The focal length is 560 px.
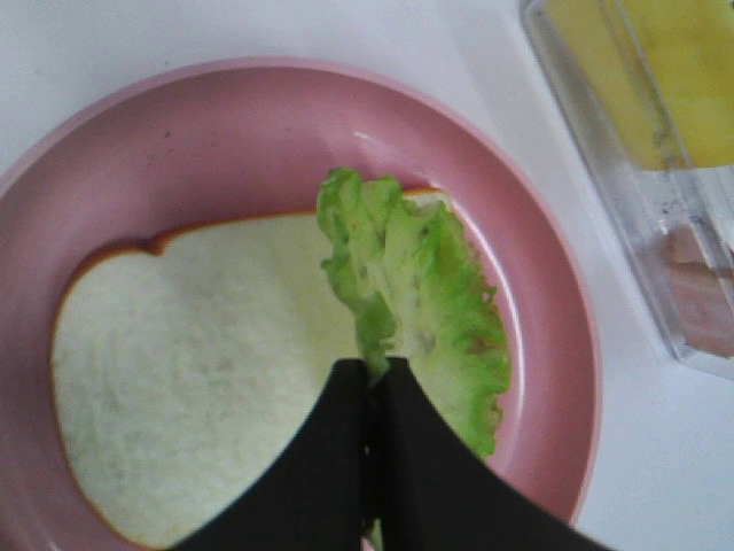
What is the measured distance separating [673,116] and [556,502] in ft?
0.470

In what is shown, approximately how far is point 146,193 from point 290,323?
0.063 m

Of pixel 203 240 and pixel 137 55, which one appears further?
pixel 137 55

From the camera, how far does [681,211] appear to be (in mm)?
219

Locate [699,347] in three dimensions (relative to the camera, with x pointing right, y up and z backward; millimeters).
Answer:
(145, -42, -248)

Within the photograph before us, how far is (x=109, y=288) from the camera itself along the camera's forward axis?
164mm

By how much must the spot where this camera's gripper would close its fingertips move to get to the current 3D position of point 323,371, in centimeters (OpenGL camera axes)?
(-1.3, -0.6, -5.6)

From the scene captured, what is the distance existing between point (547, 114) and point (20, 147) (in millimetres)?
201

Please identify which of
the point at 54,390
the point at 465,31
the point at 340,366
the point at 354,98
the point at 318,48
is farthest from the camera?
the point at 465,31

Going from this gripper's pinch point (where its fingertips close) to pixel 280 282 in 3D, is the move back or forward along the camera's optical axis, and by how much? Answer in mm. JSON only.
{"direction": "forward", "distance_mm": 54}

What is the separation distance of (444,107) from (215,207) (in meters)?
0.084

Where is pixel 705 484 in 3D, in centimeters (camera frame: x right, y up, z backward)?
(16.0, -11.0, -26.8)

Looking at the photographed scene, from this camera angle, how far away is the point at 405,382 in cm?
10.4

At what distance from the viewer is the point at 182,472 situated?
0.541 feet

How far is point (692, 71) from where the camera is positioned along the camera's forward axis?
187mm

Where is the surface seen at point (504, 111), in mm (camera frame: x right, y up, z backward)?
(59, 59, -240)

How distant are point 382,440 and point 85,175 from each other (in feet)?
0.407

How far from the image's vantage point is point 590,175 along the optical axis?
254 mm

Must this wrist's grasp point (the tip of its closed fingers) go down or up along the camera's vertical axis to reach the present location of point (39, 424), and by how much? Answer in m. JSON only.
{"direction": "down", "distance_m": 0.020}

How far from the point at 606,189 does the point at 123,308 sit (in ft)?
0.668

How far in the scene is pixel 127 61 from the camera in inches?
7.52

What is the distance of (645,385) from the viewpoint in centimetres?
25.9

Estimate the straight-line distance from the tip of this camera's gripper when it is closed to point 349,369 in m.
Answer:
0.014

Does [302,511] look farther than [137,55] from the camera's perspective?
No

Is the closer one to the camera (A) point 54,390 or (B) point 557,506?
(A) point 54,390

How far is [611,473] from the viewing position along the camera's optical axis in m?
0.250

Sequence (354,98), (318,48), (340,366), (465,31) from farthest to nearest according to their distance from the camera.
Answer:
(465,31) > (318,48) > (354,98) > (340,366)
